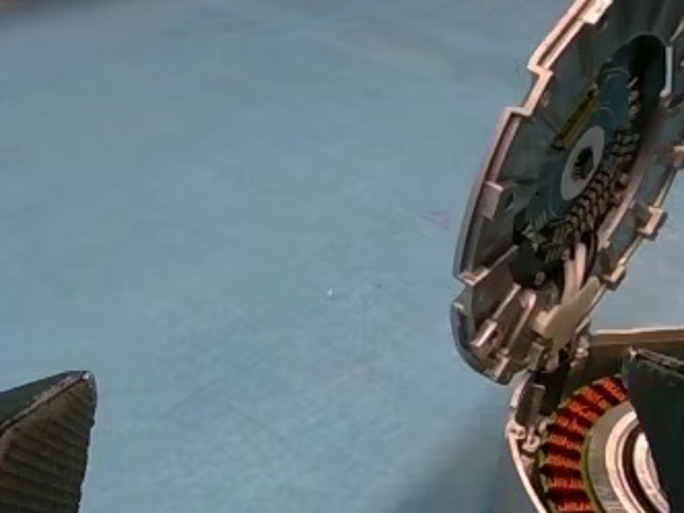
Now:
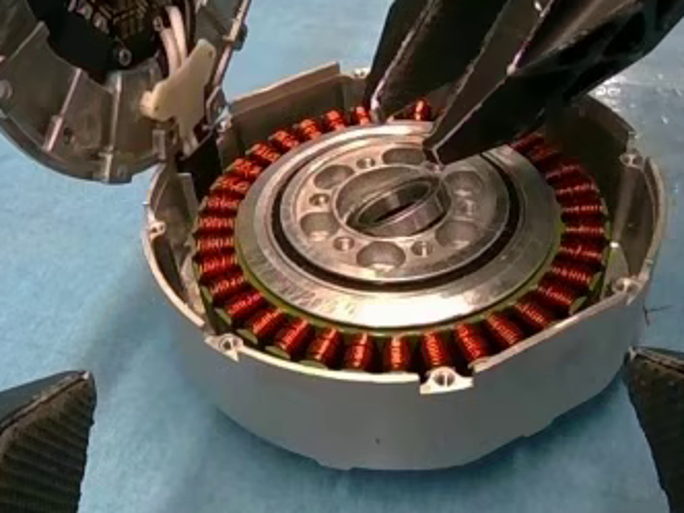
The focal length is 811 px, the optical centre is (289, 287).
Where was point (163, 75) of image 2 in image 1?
[558, 300]
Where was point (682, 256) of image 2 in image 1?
out of view
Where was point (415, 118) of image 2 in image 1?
out of view
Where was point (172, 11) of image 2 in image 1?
[579, 247]
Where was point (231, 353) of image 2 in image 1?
out of view
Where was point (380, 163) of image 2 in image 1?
out of view
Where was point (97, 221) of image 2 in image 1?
[415, 386]
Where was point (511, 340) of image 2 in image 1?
out of view
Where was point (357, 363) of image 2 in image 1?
out of view
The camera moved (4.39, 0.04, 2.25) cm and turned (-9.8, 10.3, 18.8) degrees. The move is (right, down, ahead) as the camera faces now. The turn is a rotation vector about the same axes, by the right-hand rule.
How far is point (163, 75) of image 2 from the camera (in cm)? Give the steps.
Match in image 1: (558, 300)
Lens distortion: small
Corrected for the turn = (558, 300) rotated by (9.8, -10.3, -18.8) degrees = (377, 102)
Disparity in x = 377 − 163 = 214 px
Pixels from centre = 377 − 289 = 88 px
Depth = (focal length × move right − pixels from centre × move ahead) / disparity = (811 × 4.39 − 88 × 2.25) / 214 = (3560.29 − 198) / 214 = 3362.29 / 214 = 15.7 cm
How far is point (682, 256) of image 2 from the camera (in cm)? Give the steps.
Match in image 1: out of view, so can't triangulate
Depth by eye ≈ 17.6 cm
